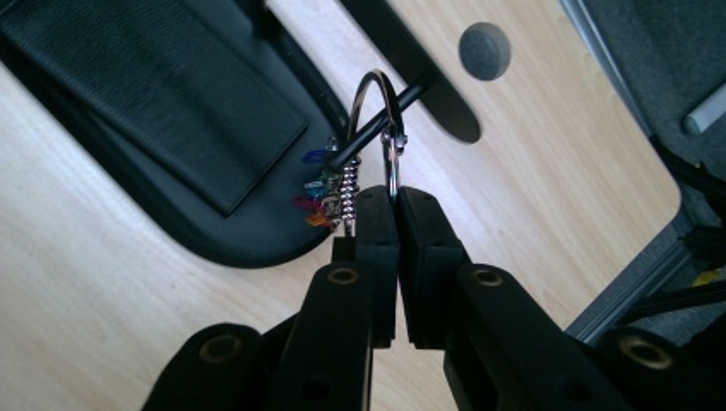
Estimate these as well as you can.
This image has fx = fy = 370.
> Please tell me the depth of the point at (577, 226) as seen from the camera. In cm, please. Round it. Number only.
35
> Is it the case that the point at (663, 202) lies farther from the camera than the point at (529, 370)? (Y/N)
Y
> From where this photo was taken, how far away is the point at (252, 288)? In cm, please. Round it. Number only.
29
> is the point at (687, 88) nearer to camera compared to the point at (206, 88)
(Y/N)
N
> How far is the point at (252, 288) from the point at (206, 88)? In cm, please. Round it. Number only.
15
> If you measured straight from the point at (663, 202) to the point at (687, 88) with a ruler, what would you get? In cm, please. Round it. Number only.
115
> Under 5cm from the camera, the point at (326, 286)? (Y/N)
N
